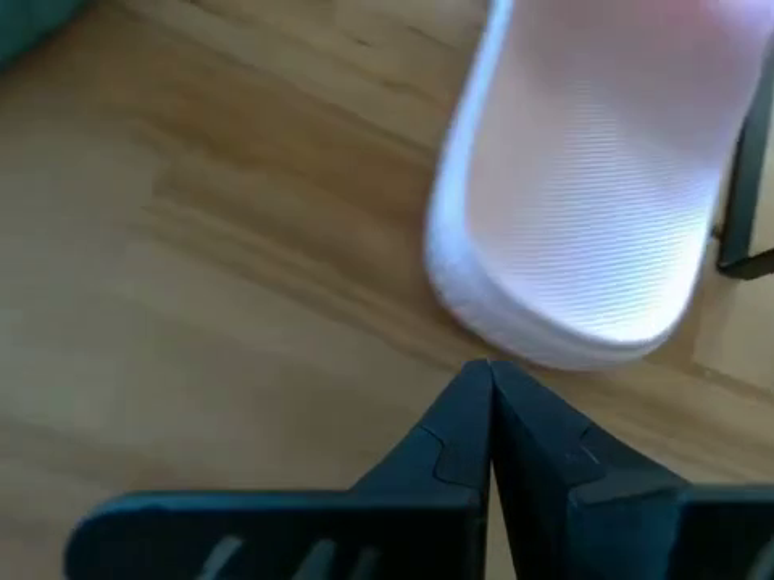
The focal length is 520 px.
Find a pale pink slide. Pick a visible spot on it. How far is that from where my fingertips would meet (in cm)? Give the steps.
Where the fingertips would meet: pixel (496, 382), depth ≈ 10.9 cm
Pale pink slide: pixel (613, 81), depth ≈ 16.0 cm
Ahead = object depth - fingertip depth = 16.0 - 10.9 = 5.1 cm
Right of the fingertips ≈ 4.1 cm
Down from the fingertips ≈ -8.3 cm
Straight-line distance = sqrt(ahead^2 + right^2 + down^2) = sqrt(5.1^2 + 4.1^2 + (-8.3)^2) = 10.6 cm
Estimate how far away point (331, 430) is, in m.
0.139
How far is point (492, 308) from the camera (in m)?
0.132
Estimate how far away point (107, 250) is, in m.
0.136
